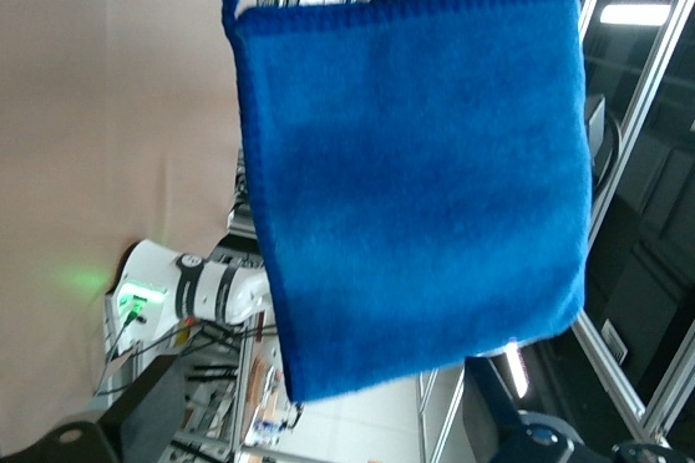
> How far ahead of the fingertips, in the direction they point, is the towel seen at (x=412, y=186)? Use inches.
0.4 inches.
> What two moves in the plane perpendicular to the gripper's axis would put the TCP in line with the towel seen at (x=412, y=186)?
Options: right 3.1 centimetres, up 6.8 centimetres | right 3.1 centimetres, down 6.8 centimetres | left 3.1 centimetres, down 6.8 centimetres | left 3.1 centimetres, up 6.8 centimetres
right 3.1 centimetres, up 6.8 centimetres
